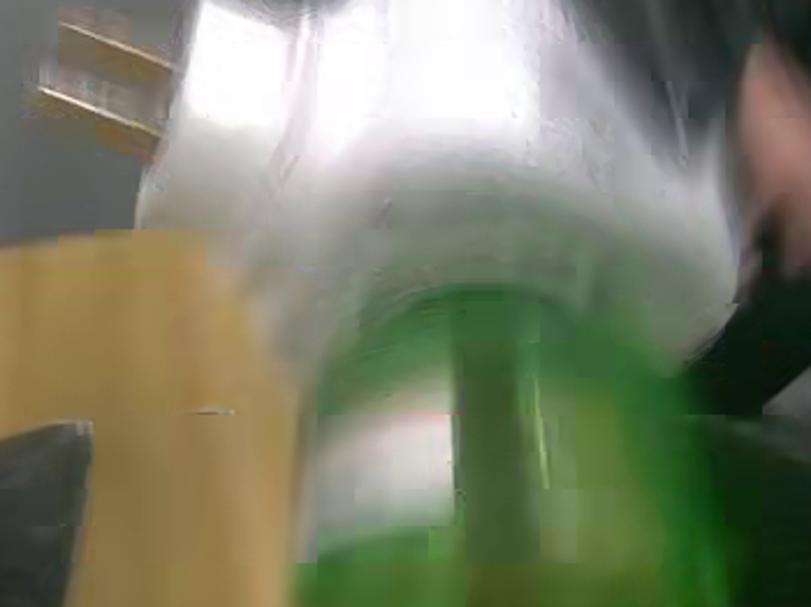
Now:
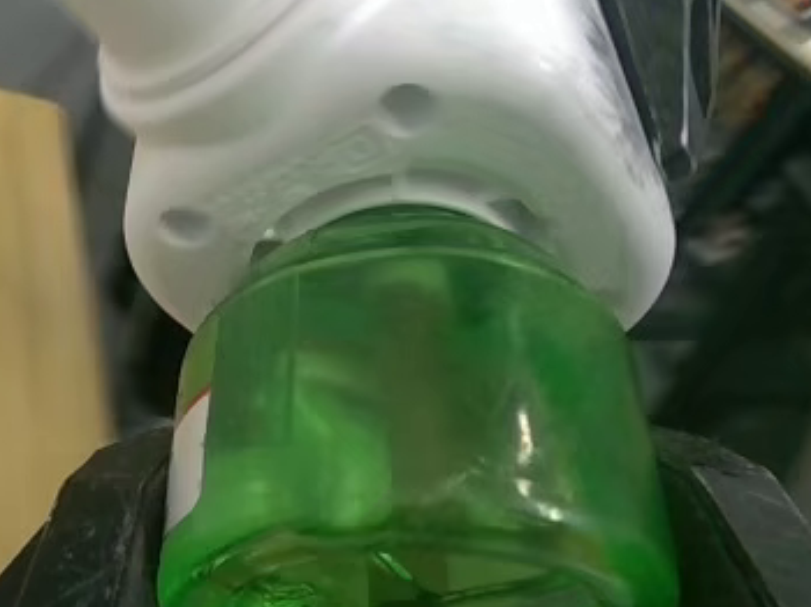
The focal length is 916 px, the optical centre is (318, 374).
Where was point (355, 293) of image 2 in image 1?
moved
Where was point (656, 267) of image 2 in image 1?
moved
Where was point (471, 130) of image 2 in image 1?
moved
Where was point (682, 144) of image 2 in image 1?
moved
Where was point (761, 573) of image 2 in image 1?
on the gripper
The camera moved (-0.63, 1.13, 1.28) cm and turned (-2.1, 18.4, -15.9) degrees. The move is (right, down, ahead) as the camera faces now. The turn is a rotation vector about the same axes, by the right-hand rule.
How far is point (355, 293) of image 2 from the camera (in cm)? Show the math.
Match in image 1: it moved, so can't triangulate
Depth by eye ≈ 7.2 cm
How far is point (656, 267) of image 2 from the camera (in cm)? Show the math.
Match in image 1: it moved, so can't triangulate
Depth by eye ≈ 9.4 cm
